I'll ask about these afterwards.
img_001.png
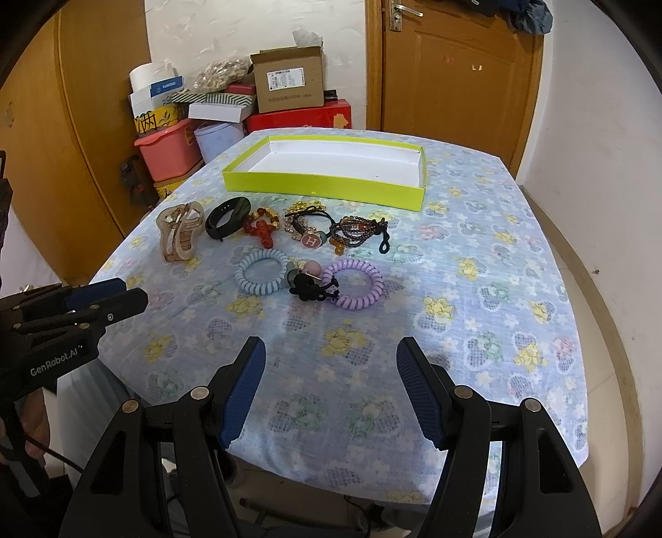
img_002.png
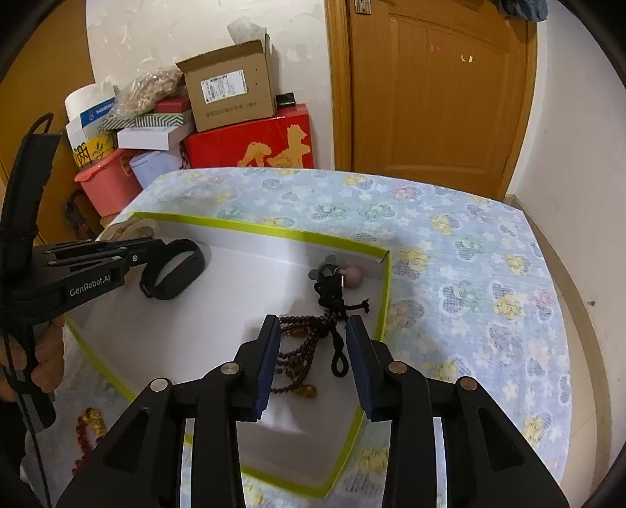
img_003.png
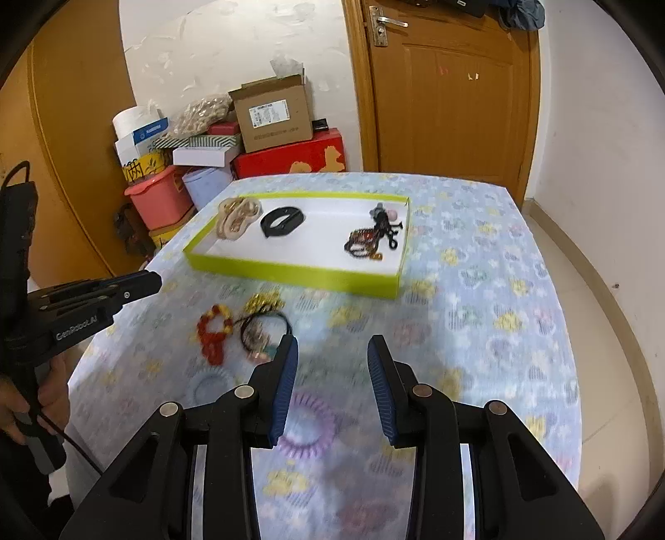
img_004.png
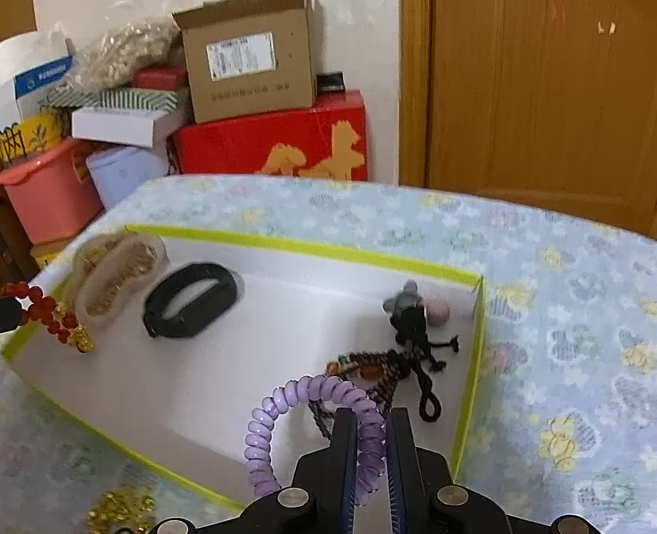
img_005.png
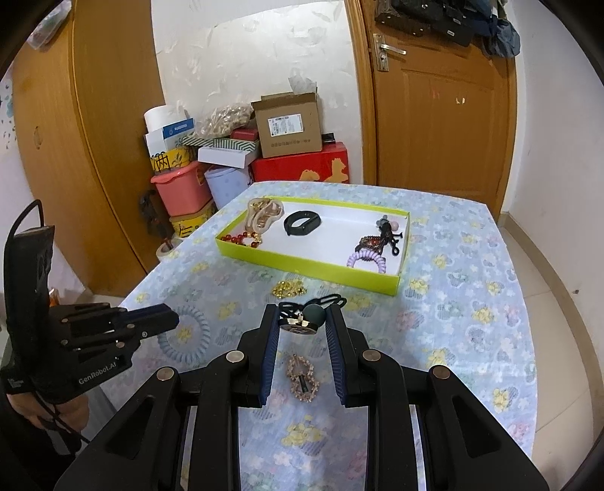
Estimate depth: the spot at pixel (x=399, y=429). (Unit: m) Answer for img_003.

About 0.064m from the camera.

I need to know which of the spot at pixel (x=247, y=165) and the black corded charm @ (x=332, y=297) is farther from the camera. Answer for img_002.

Probably the spot at pixel (x=247, y=165).

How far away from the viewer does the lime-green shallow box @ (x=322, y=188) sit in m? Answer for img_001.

Its depth is about 0.303m.

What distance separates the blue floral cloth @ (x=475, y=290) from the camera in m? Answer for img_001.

About 0.209m from the camera.

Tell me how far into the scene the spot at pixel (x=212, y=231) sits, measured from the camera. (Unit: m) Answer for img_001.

Its depth is about 0.259m.

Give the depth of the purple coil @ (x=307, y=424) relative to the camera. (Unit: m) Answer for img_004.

0.173m or so.

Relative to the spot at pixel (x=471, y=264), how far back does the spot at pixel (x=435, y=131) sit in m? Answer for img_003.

0.611m, approximately.

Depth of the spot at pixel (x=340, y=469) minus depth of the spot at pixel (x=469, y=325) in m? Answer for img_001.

About -0.063m.

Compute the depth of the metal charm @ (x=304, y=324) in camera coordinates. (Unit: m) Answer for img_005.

Approximately 0.116m.

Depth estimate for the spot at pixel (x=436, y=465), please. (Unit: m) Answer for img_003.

Around 0.046m.

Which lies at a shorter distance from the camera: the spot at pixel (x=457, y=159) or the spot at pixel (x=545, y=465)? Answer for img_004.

The spot at pixel (x=545, y=465) is the nearer one.

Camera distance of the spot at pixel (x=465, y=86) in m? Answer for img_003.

Looks like 0.713m.

